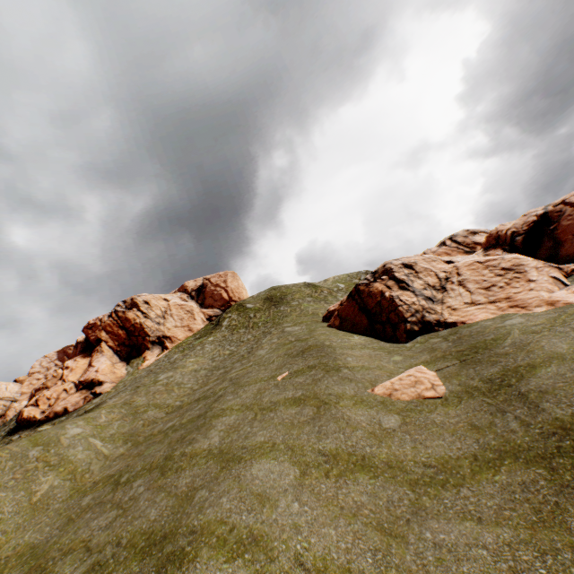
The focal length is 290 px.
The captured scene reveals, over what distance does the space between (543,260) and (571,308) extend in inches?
352

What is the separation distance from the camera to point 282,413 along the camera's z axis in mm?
12672

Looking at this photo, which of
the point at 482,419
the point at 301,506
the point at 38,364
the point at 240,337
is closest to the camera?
the point at 301,506

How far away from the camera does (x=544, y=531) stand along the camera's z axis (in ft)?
18.1

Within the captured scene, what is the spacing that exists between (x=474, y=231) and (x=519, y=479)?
148 ft

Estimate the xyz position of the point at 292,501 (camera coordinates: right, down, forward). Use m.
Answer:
(0.16, 5.91, 7.89)

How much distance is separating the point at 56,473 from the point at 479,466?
1880 cm

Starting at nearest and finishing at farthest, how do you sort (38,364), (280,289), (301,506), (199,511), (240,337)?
(301,506) < (199,511) < (240,337) < (280,289) < (38,364)

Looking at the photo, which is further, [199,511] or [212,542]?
[199,511]

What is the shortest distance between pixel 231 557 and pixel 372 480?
4.11 meters

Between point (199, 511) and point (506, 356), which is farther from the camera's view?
point (506, 356)

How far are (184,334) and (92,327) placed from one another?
14366mm

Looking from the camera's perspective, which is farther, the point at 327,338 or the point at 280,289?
the point at 280,289

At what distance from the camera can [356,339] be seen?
67.1 feet

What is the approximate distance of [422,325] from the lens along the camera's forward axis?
18.5m

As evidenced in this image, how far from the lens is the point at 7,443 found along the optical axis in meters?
30.6

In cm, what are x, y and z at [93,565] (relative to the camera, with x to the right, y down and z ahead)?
(-563, 811, 836)

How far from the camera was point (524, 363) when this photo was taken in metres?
10.3

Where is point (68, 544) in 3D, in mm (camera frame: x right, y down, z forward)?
(-7473, 8823, 9820)

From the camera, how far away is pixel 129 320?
143 ft

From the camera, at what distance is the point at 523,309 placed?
1455 centimetres

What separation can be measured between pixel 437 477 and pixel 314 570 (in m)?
3.89

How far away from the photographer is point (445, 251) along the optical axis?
41531 mm
